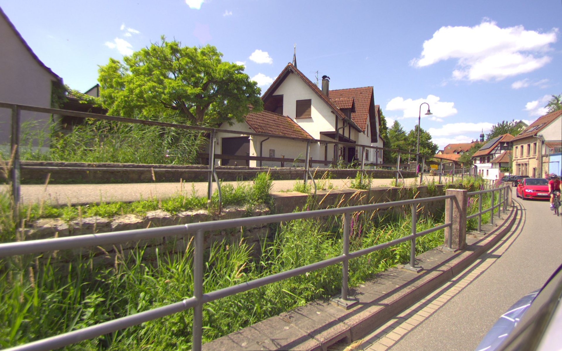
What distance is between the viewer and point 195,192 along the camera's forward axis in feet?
15.3

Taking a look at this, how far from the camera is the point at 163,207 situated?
3661mm

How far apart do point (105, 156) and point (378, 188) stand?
784cm

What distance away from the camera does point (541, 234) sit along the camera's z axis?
24.4ft

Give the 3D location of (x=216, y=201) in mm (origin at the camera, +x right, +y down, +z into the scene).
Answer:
(-862, 394, 4111)

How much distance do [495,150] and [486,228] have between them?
62.7m

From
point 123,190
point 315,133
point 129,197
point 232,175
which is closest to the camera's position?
point 129,197

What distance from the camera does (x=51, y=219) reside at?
112 inches

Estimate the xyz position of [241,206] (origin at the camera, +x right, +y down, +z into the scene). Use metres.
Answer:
(-0.52, 0.49, 4.29)

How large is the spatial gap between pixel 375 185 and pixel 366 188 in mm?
1272

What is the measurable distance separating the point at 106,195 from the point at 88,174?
2129mm

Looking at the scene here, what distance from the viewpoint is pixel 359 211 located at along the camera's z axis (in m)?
6.41

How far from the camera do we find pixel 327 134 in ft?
72.5

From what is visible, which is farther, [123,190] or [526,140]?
[526,140]

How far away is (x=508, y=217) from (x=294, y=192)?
28.0 ft

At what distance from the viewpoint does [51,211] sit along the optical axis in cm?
296

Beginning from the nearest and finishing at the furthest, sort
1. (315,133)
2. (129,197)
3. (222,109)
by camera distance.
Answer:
(129,197), (222,109), (315,133)

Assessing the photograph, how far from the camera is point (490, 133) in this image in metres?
74.2

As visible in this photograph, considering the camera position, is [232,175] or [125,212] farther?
[232,175]

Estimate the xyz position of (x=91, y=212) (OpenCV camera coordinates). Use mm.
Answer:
(-2020, 427, 3163)

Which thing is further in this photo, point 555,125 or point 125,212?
point 555,125

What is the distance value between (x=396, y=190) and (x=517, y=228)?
400cm

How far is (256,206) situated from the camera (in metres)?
4.43
